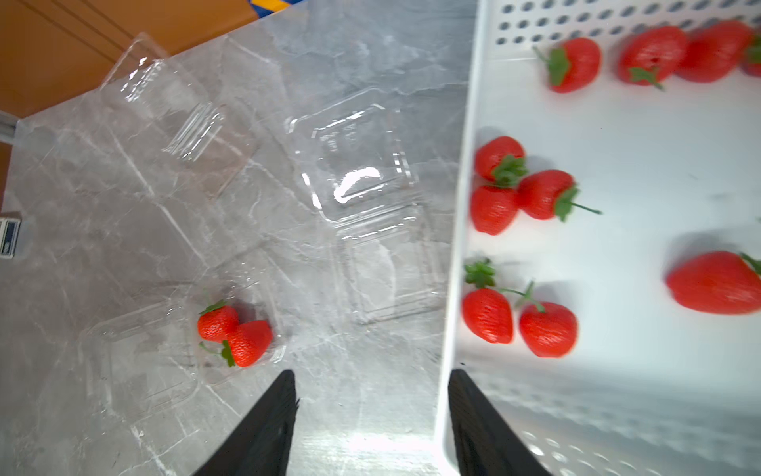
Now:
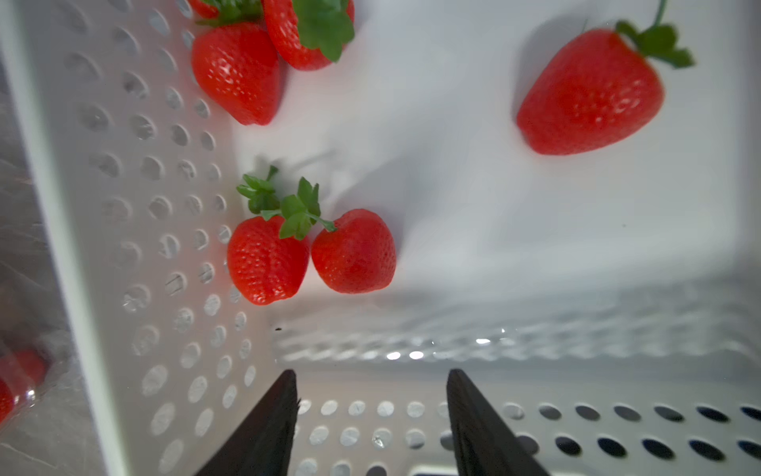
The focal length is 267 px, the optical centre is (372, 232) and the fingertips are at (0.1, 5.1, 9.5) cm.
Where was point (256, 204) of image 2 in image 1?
[472, 278]
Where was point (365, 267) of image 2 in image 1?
[559, 341]
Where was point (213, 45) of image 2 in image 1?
[497, 197]
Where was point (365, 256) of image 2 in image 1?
[561, 334]
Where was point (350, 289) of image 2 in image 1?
[541, 352]
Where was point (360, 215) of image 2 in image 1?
[561, 308]
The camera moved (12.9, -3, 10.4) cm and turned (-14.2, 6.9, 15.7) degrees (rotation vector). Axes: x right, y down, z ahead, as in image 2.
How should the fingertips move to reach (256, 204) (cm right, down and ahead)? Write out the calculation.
Match in image 1: (472, 278)
Lens distortion: small
With the camera's turn undone = (472, 278) rotated by (14.2, -6.9, -15.7) degrees = (436, 188)
Disparity in x = 436 - 256 = 180 px
Pixels from centre = 436 - 372 = 64 px
Depth = (focal length * move right - pixels from centre * move ahead) / disparity = (267 * 12.9 - 64 * 10.4) / 180 = (3444.3 - 665.6) / 180 = 2778.7 / 180 = 15.4 cm
Right of the camera = (x - centre x) * depth / focal length = (256 - 372) * 15.4 / 267 = -6.7 cm
Down from the camera = (y - centre y) * depth / focal length = (204 - 232) * 15.4 / 267 = -1.6 cm
From the fingertips = (right, down, depth) - fingertips = (-6.7, -1.6, 15.4) - (0.1, 5.1, 9.5) = (-6.8, -6.7, 5.9) cm
Is that point where the fingertips would close? no
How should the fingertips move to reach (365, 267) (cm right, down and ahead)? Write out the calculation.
Match in image 1: (559, 341)
Lens distortion: small
With the camera's turn undone = (559, 341) rotated by (14.2, -6.9, -15.7) degrees = (519, 222)
Disparity in x = 519 - 365 = 154 px
Pixels from centre = 519 - 372 = 147 px
Depth = (focal length * move right - pixels from centre * move ahead) / disparity = (267 * 12.9 - 147 * 10.4) / 154 = (3444.3 - 1528.8) / 154 = 1915.5 / 154 = 12.4 cm
Right of the camera = (x - centre x) * depth / focal length = (365 - 372) * 12.4 / 267 = -0.3 cm
Down from the camera = (y - centre y) * depth / focal length = (267 - 232) * 12.4 / 267 = 1.6 cm
From the fingertips = (right, down, depth) - fingertips = (-0.3, 1.6, 12.4) - (0.1, 5.1, 9.5) = (-0.4, -3.5, 2.9) cm
Is that point where the fingertips would close? no
